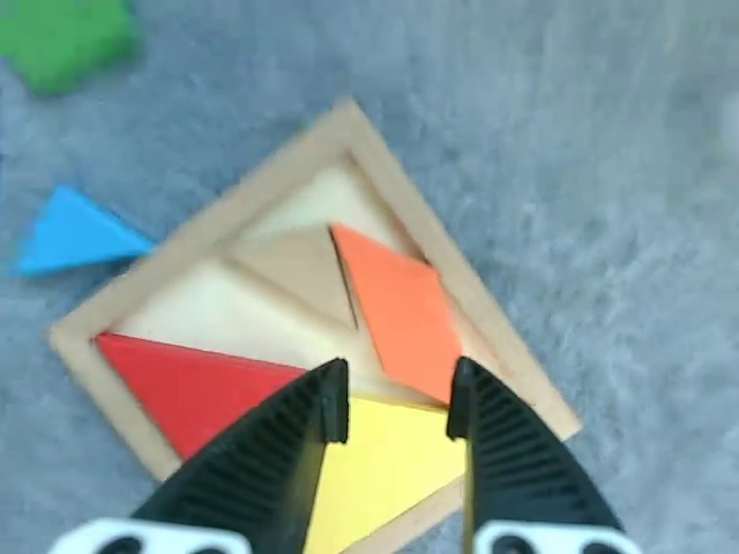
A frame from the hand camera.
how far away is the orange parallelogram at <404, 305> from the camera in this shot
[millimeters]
About 158 mm from the camera.
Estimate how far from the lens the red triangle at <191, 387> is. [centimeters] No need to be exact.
Approximately 16 cm.
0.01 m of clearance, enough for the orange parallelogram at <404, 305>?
no
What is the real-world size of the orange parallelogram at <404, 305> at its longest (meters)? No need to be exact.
About 0.05 m, I think.
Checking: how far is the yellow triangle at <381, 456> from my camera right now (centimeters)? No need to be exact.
About 16 cm from the camera.
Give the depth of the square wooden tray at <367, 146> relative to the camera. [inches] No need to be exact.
It's 6 in away.
